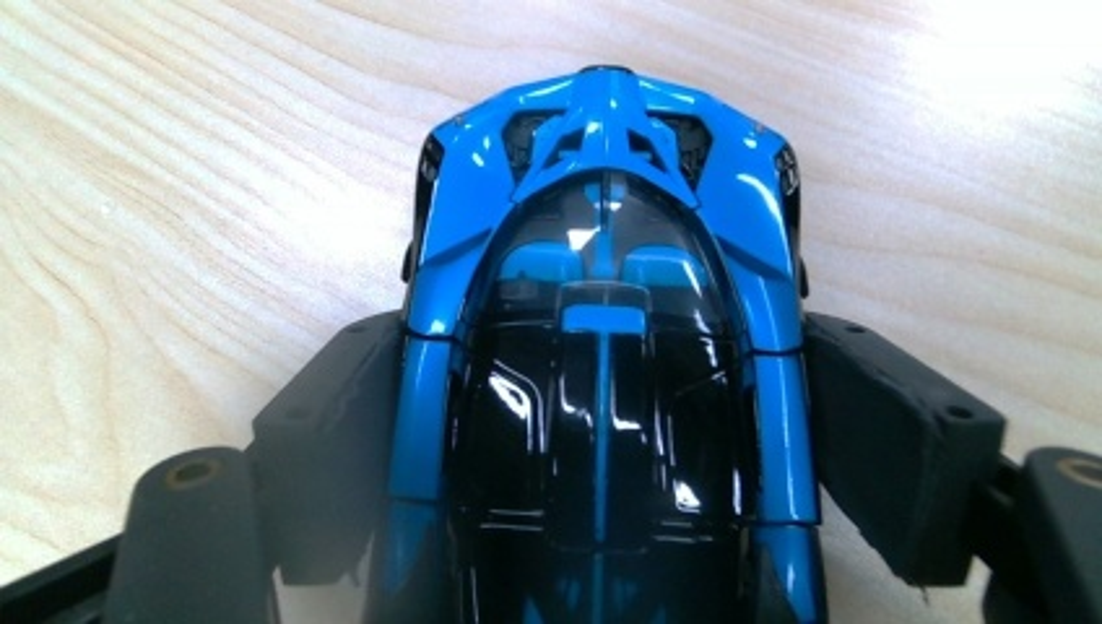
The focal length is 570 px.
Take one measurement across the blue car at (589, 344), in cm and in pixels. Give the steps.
Actual span ≈ 5.5 cm
Edge pixels: (404, 344), (799, 344)
Span in pixels = 799 - 404 = 395 px
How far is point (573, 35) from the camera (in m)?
0.140
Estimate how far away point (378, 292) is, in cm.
11.9
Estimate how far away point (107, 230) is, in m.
0.127
